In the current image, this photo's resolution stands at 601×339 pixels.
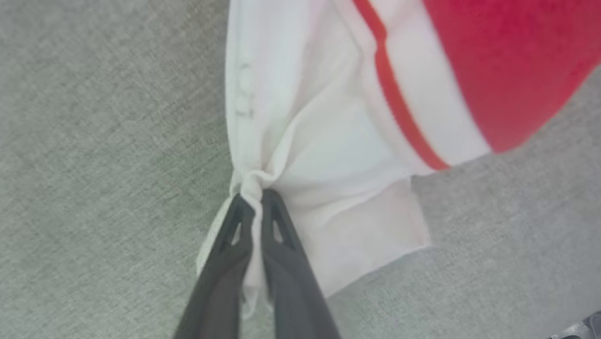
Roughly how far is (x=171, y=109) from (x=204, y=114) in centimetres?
1.1

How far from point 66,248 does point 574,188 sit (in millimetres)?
193

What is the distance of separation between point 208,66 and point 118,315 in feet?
0.36

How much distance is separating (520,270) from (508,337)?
0.04m

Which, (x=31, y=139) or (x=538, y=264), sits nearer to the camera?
(x=31, y=139)

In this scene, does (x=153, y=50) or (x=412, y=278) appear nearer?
(x=153, y=50)

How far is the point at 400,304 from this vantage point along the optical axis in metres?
0.13

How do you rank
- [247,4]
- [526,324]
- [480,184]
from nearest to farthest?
[247,4] → [480,184] → [526,324]

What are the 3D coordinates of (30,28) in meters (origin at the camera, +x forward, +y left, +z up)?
(0.098, 0.089, 0.047)

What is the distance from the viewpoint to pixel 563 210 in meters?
0.12

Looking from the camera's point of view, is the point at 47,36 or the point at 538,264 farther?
the point at 538,264

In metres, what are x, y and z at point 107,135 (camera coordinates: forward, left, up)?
(0.107, 0.067, 0.012)

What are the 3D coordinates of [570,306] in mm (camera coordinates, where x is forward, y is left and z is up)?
(141, -115, -58)

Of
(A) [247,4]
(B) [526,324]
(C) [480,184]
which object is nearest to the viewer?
(A) [247,4]

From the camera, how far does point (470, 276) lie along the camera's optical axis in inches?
5.19

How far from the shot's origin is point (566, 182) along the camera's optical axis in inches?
4.74

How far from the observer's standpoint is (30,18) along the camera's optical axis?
97 millimetres

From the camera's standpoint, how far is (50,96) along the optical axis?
103 millimetres

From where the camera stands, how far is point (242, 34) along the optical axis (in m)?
0.10

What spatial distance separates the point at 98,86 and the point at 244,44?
51 millimetres

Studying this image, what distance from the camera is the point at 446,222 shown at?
0.402 feet

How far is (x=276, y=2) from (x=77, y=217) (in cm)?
10.5

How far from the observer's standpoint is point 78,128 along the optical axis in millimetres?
106
